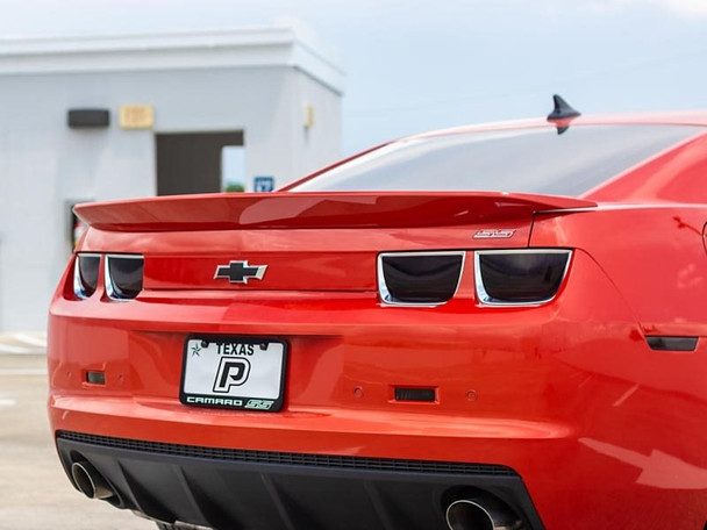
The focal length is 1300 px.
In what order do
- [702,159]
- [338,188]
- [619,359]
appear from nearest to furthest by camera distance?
[619,359] → [702,159] → [338,188]

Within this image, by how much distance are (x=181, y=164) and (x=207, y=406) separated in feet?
68.7

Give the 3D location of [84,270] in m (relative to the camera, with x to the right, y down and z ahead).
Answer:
(-0.77, 0.01, 3.71)

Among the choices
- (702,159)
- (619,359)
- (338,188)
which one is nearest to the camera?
(619,359)

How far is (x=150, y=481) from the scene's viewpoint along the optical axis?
3408 millimetres

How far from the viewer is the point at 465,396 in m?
2.90

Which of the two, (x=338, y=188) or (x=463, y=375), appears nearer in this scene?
(x=463, y=375)

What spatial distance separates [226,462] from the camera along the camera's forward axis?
316cm

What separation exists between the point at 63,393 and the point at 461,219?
1.29 metres

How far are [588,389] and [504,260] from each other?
0.35 meters

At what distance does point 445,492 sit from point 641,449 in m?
0.46

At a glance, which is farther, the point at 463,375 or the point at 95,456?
the point at 95,456

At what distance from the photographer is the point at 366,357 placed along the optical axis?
2.99 m

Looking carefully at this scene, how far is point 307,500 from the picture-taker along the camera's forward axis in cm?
314

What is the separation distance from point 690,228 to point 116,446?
1552 millimetres

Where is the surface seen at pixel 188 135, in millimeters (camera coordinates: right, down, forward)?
(-2864, -2257, 22625)

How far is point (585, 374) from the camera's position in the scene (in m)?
2.83

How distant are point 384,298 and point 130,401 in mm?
780

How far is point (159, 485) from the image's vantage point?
3400 millimetres

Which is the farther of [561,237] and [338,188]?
[338,188]

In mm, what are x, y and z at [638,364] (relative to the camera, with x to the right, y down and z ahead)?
(630, 219, 2867)

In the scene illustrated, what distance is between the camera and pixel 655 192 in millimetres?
3162

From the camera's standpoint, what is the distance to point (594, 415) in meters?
2.84
